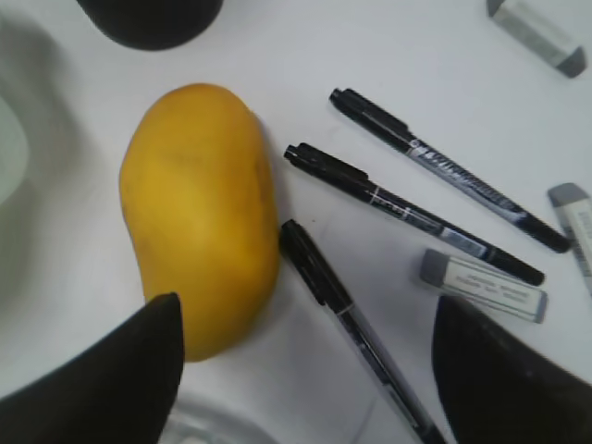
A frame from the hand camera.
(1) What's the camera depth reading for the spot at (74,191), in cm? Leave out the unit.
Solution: 23.1
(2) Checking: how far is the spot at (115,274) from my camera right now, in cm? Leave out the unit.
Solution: 22.4
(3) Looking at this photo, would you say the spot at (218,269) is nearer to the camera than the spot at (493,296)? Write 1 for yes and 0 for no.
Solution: 1
